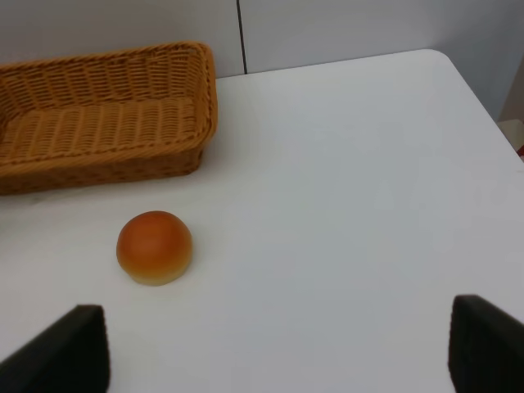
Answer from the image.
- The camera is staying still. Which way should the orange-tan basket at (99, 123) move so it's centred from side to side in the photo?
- right
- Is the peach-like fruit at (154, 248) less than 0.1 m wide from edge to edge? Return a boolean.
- true
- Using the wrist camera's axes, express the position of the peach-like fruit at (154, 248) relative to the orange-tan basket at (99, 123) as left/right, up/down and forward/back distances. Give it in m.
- 0.105 m right, then 0.135 m down, then 0.182 m back
